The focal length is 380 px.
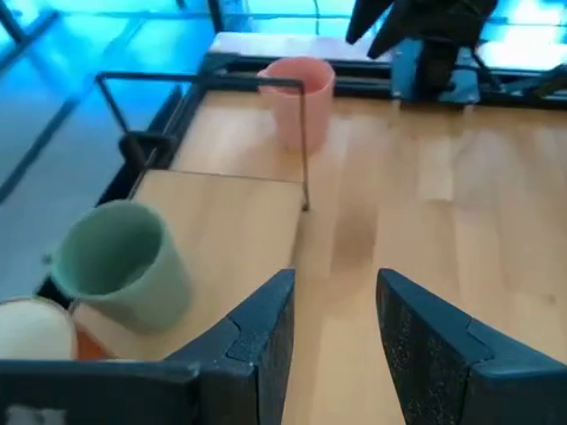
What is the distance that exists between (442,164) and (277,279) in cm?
46.4

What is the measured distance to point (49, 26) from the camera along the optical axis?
8.175 ft

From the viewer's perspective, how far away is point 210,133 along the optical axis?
1.874 feet

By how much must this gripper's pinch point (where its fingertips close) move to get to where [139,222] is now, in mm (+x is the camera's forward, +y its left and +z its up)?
(219, 136, 12)

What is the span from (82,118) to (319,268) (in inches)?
71.85

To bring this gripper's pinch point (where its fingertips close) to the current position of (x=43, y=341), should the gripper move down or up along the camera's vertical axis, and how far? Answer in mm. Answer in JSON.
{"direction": "down", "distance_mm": 58}

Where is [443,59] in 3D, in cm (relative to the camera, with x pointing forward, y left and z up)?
(52.2, -22.3, 21.3)

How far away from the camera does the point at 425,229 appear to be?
444mm

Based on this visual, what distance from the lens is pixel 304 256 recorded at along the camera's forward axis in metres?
0.435

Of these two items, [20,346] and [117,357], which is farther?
[117,357]

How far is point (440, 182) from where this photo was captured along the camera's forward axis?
0.484 m

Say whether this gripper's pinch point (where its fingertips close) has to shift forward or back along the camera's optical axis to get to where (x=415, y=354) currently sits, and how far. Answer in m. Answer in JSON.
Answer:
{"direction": "back", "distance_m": 0.032}

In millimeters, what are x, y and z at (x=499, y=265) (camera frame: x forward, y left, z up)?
(408, -237, -58)

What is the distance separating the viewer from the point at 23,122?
1.879 metres

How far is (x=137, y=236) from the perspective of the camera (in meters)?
0.341

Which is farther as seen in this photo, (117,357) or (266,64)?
(266,64)

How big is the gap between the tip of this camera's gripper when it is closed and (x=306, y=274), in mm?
317

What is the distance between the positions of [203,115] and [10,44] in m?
2.452

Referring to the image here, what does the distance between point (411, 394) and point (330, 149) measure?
1.559ft

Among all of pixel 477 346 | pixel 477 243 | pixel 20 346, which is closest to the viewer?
pixel 477 346

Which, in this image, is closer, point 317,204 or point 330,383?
point 330,383

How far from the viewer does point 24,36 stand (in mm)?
2396

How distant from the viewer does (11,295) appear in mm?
1302

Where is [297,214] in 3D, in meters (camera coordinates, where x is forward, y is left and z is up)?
(0.419, -0.015, -0.002)

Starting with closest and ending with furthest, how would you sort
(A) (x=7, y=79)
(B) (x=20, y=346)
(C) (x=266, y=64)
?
(B) (x=20, y=346) → (C) (x=266, y=64) → (A) (x=7, y=79)

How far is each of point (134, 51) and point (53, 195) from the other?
43.37 inches
